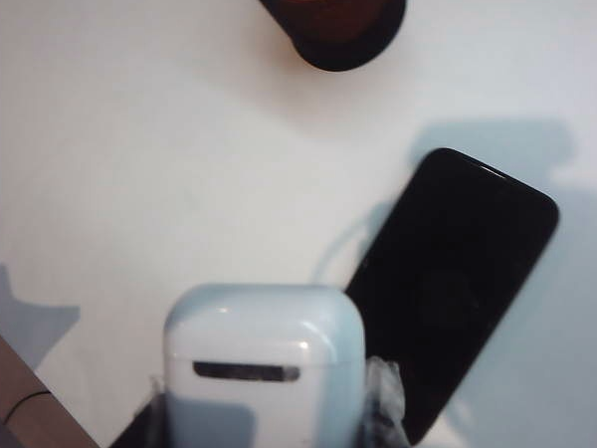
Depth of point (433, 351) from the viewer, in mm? approx. 258 mm
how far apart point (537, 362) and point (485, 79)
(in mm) approx. 167 mm
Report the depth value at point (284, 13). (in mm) approx. 251 mm
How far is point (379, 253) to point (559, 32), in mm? approx. 164 mm
